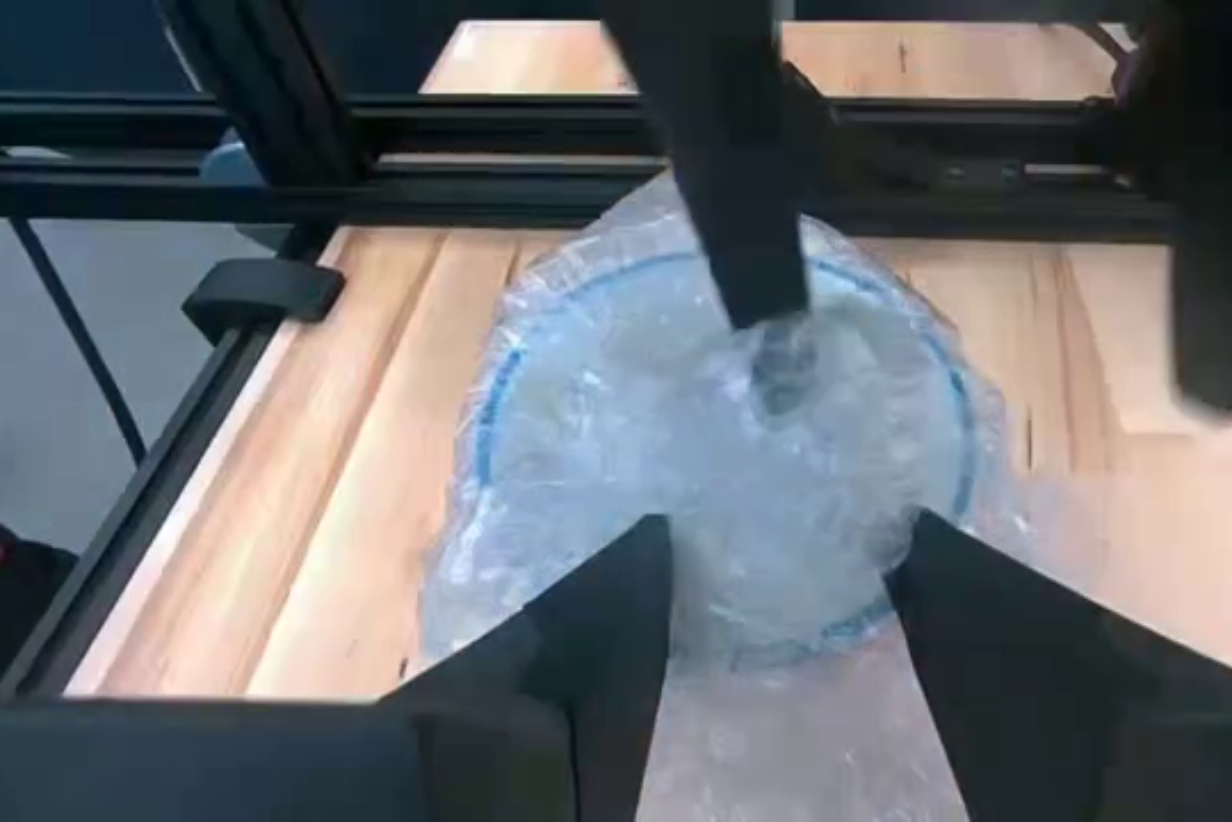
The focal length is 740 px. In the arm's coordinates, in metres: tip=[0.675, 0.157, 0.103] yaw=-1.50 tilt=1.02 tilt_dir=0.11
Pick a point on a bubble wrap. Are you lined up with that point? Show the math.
Bubble wrap: pixel (719, 494)
Going straight down, the gripper lands at: (787, 540)
Error right in the image ≈ -0.010 m
Error up in the image ≈ 0.004 m
Image right, in the arm's axes = (cos(yaw), sin(yaw)) = (cos(-1.50), sin(-1.50)) = (0.071, -0.997)
Image up, in the arm's axes = (-sin(yaw), cos(yaw)) = (0.997, 0.071)
Move = error right × image right + error up × image up = -0.010 × (0.071, -0.997) + 0.004 × (0.997, 0.071) = (0.003, 0.010) m
Target = tip + move = (0.675, 0.157) + (0.003, 0.010) = (0.678, 0.167) m
Distance to move = √(0.003² + 0.010²) = 0.010 m
Lined up (within 0.02 m)? 0.010 < 0.02, so yes
